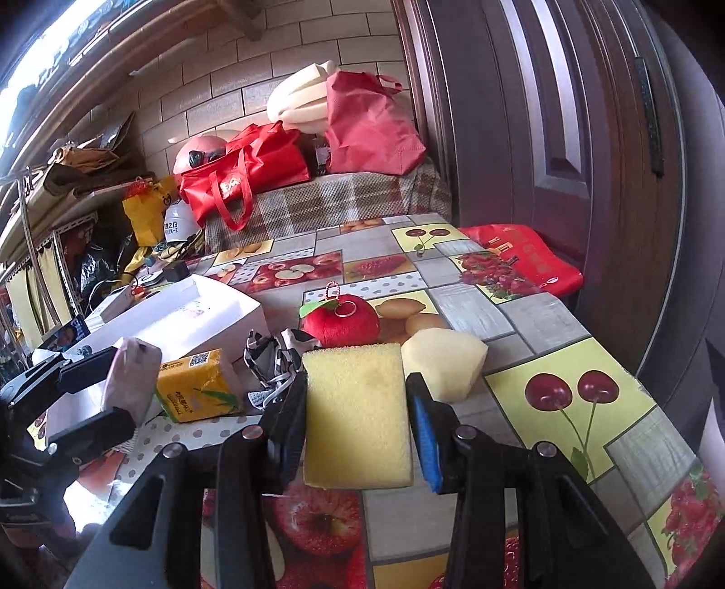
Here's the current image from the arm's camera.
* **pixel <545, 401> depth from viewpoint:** 0.16 m
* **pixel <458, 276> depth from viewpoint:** 0.35 m
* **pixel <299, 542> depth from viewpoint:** 0.11 m
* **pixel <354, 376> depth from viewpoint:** 0.11 m
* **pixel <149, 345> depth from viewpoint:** 0.12 m
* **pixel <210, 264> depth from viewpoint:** 0.61 m
